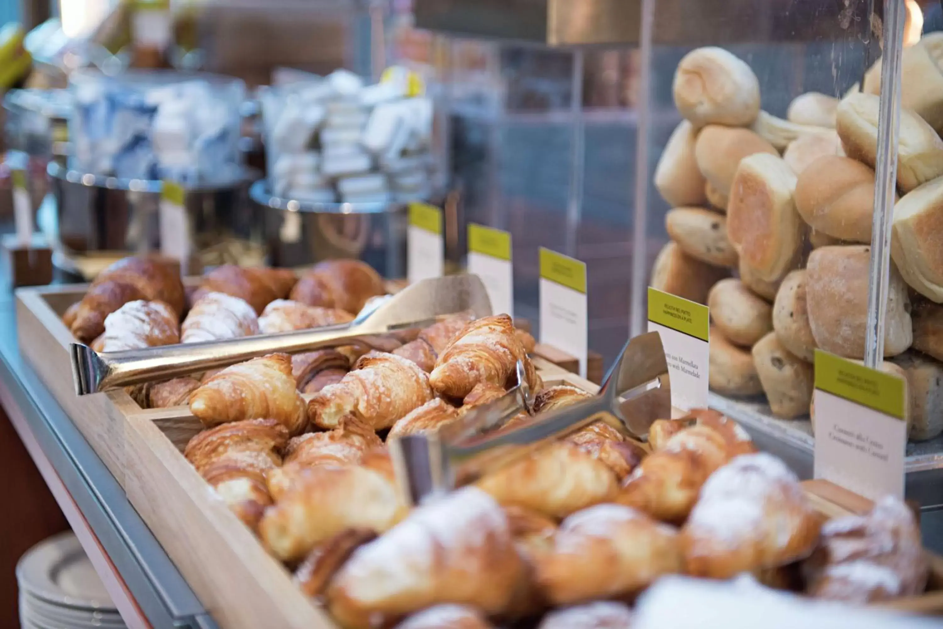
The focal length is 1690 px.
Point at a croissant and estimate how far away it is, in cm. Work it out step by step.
Location: (605, 555)
Edge pixels: (537, 572), (677, 537)
Apparent size = √((677 - 537)² + (572 - 537)²) = 144 px
Actual size ≈ 6.3 cm
Depth = focal length · actual size / apparent size = 1690 · 6.3 / 144 = 73.9 cm
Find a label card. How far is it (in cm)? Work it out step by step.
Location: (858, 427)
Edge pixels: (843, 359), (875, 499)
Apparent size = √((875 - 843)² + (499 - 359)²) = 144 px
Actual size ≈ 7.3 cm
Depth = focal length · actual size / apparent size = 1690 · 7.3 / 144 = 85.7 cm
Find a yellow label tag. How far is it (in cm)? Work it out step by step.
Location: (860, 384)
Edge pixels: (815, 365), (904, 403)
Apparent size = √((904 - 815)² + (403 - 365)²) = 97 px
Actual size ≈ 4.9 cm
Depth = focal length · actual size / apparent size = 1690 · 4.9 / 97 = 85.4 cm
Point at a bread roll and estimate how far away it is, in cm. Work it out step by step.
Location: (765, 216)
Edge pixels: (757, 155), (773, 280)
Apparent size = √((773 - 757)² + (280 - 155)²) = 126 px
Actual size ≈ 8.2 cm
Depth = focal length · actual size / apparent size = 1690 · 8.2 / 126 = 110.0 cm
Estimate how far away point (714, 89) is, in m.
1.16
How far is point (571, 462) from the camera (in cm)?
81.0
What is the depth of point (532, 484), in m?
0.80
